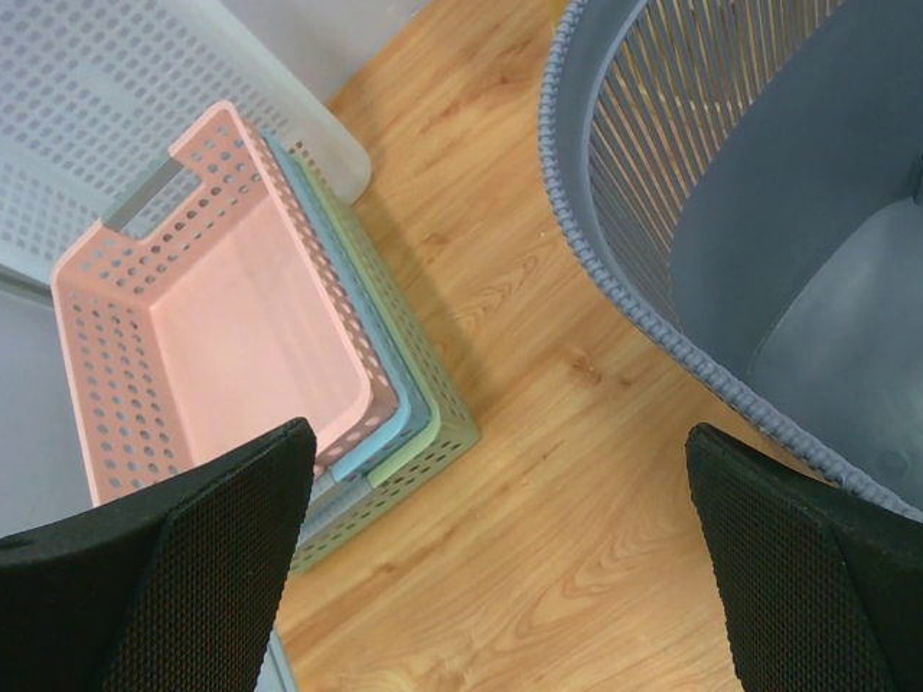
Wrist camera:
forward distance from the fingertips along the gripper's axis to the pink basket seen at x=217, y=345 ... 0.246 m
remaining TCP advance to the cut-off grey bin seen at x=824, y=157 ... 0.195 m
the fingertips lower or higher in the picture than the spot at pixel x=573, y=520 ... higher
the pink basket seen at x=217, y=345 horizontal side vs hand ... left
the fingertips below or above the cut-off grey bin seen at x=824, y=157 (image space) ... below
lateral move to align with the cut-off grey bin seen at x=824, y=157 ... right: 0.159 m
